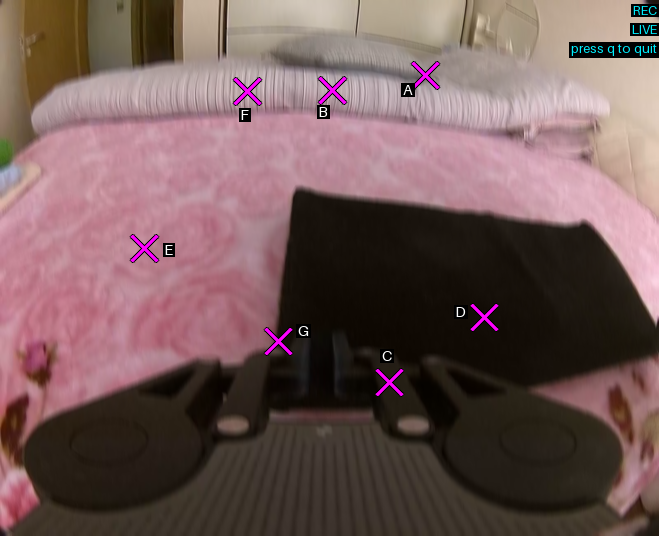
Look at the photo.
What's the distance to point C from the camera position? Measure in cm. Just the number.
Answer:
7.8
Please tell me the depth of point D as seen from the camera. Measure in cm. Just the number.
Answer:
21.4
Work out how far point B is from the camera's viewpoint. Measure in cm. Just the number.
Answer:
65.2
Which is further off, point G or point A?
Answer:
point A
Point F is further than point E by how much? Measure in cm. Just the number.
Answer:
34.9
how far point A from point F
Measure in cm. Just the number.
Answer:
54.3
